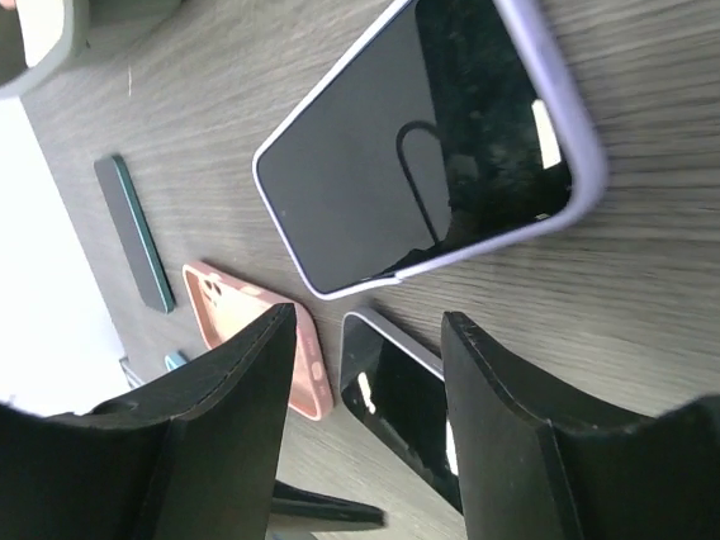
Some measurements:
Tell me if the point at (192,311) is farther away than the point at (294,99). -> yep
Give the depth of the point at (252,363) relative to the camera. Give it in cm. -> 9.9 cm
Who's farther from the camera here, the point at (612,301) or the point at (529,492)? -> the point at (612,301)
